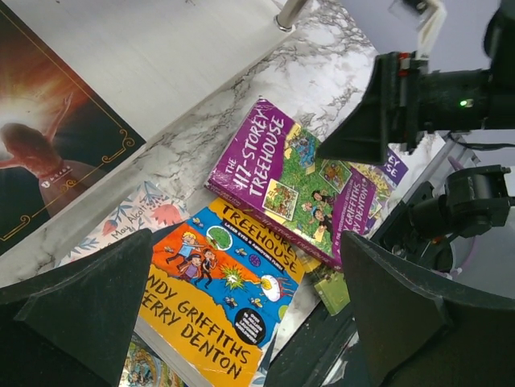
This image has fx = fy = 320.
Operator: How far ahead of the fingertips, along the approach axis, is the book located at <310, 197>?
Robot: About 6.3 in, forward only.
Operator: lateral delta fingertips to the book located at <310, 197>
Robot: Roughly 2.6 in right for the book located at <310, 197>.
